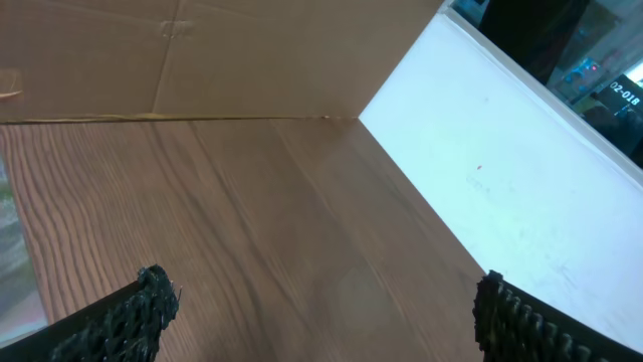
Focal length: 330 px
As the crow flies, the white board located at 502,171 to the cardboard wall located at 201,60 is 67.2 cm.
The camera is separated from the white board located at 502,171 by 74.7 cm.
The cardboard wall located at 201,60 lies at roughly 53.3 cm from the camera.
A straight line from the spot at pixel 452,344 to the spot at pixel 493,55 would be 61.5 cm long.
